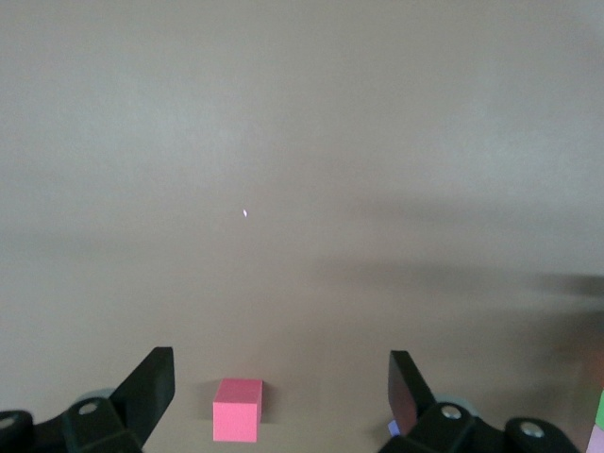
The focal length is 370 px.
[request] Give me the depth of the red cube located at <237, 408>.
[reply] 49.6 cm
[request] How far is the spot at pixel <526, 343> from me, looking through this camera?
[reply] 54.6 cm
[request] the spot at pixel <517, 343> vs the spot at pixel <89, 60>, which is further away
[reply] the spot at pixel <517, 343>
